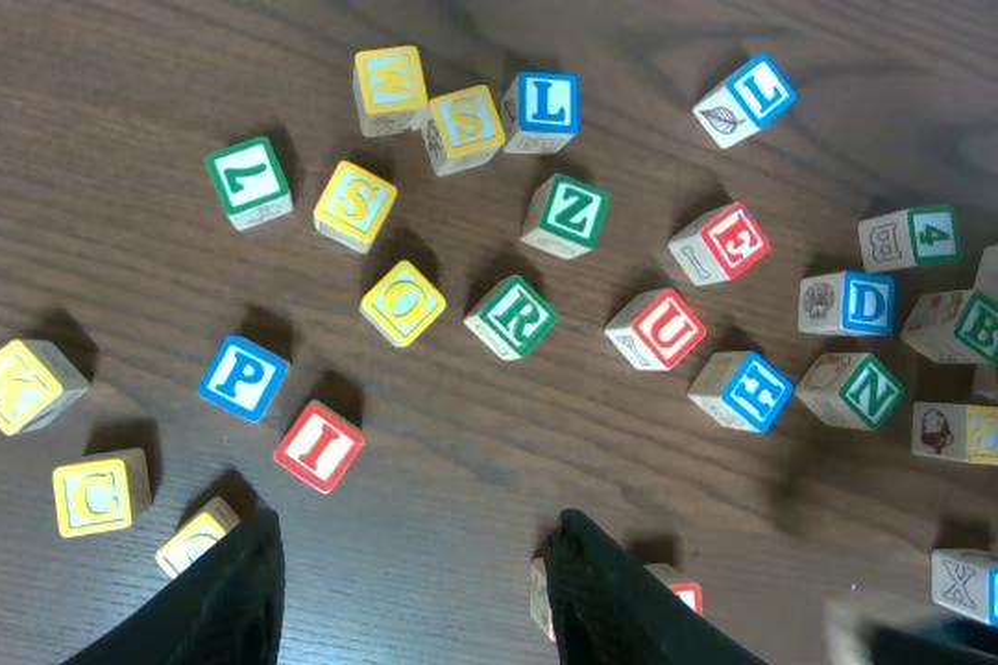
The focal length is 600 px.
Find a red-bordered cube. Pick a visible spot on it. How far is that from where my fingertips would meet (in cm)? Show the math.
Where the fingertips would meet: at (405, 545), depth ≈ 9.5 cm
Red-bordered cube: at (322, 444), depth ≈ 26.7 cm
Ahead = object depth - fingertip depth = 26.7 - 9.5 = 17.2 cm
Right of the fingertips ≈ -3.8 cm
Down from the fingertips ≈ 1.5 cm
Total distance = √(ahead² + right² + down²) = √(17.2² + (-3.8)² + 1.5²) = 17.7 cm
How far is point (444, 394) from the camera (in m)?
0.306
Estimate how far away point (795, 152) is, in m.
0.339
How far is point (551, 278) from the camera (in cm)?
31.6
